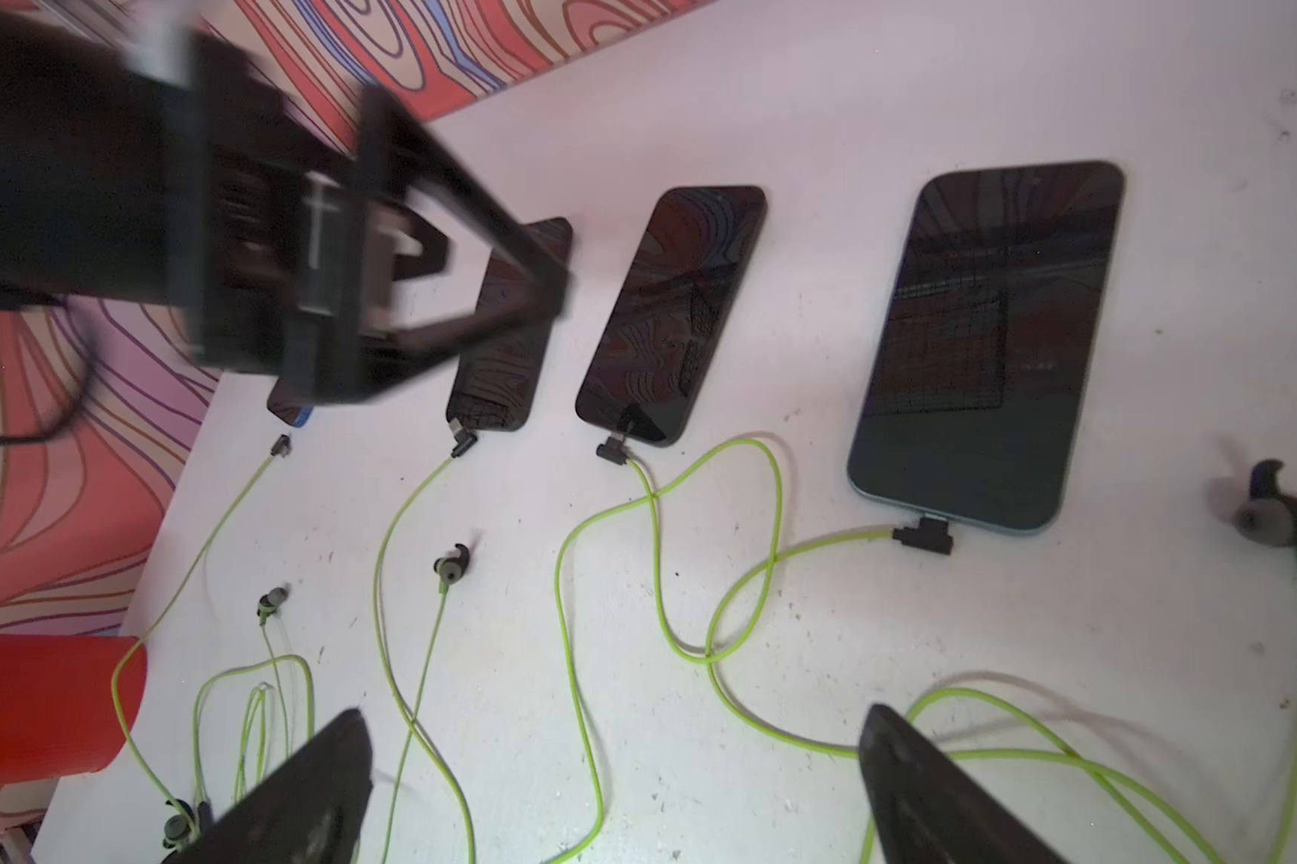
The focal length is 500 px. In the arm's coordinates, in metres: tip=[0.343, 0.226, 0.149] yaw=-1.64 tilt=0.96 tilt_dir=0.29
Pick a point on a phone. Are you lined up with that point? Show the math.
Phone: pixel (985, 350)
Spot straight below the gripper: (772, 707)
Error right in the image ≈ 0.103 m
Error up in the image ≈ 0.127 m
Image right, in the arm's axes = (cos(yaw), sin(yaw)) = (cos(-1.64), sin(-1.64)) = (-0.069, -0.998)
Image up, in the arm's axes = (-sin(yaw), cos(yaw)) = (0.998, -0.069)
Move = error right · image right + error up · image up = 0.103 · (-0.069, -0.998) + 0.127 · (0.998, -0.069) = (0.120, -0.112) m
New position = tip + move = (0.343, 0.226) + (0.120, -0.112) = (0.463, 0.114) m
Distance to move = √(0.120² + (-0.112)²) = 0.164 m
Lined up (within 0.02 m)? 0.164 ≥ 0.02, so no
